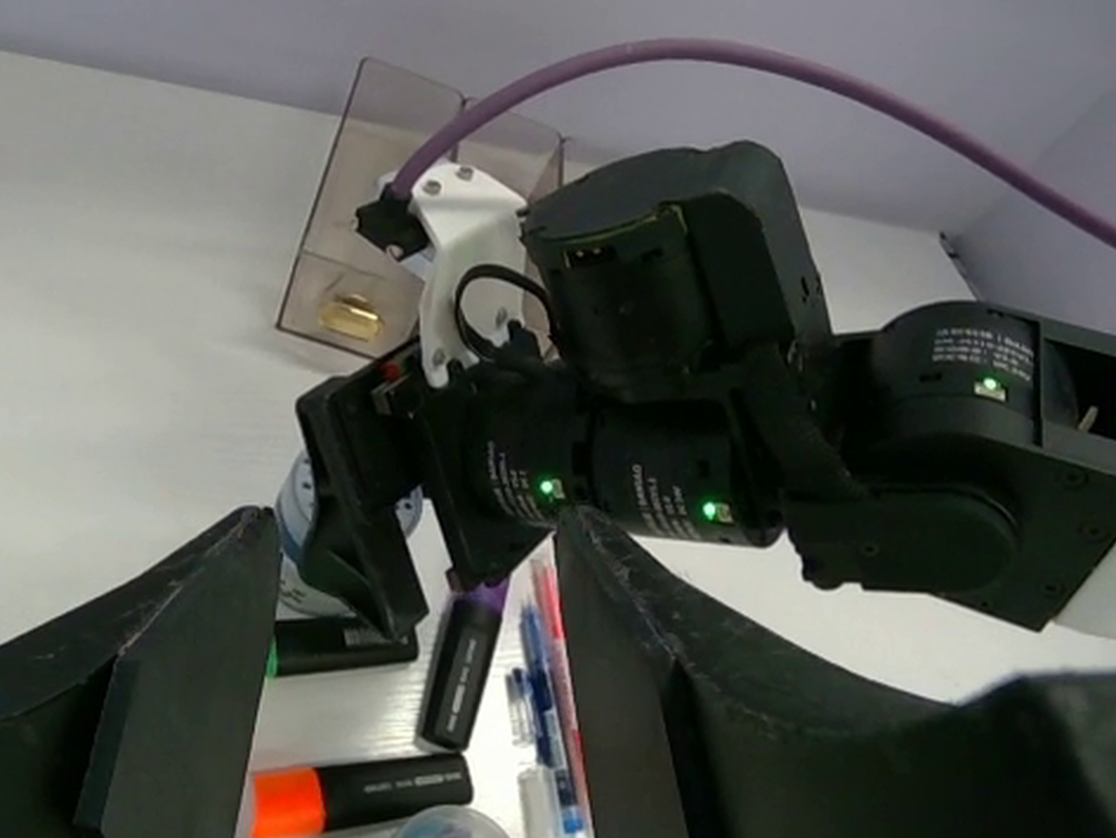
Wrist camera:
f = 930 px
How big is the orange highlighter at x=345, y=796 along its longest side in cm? around 9.9 cm
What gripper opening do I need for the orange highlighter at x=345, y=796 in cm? around 2.5 cm
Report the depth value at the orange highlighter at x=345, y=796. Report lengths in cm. around 39.4 cm
